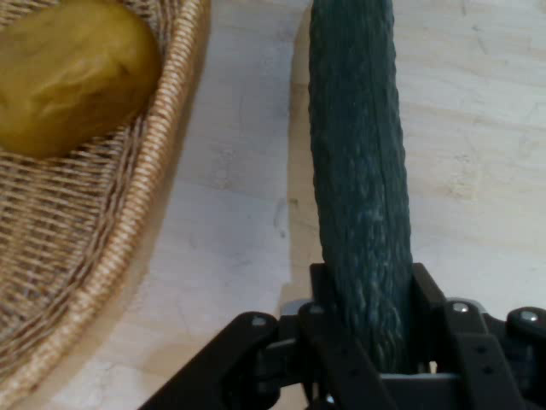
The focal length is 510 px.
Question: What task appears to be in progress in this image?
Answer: The gripper appears to be picking up or placing a vegetable near a wicker basket.

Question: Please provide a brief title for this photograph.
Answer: Produce Handling at a Wooden Table

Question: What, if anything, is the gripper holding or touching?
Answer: A dark green cucumber

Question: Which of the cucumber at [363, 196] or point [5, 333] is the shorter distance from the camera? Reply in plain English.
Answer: The cucumber at [363, 196] is the nearer one.

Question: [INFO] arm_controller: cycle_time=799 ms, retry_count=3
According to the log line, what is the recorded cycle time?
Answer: 799 ms

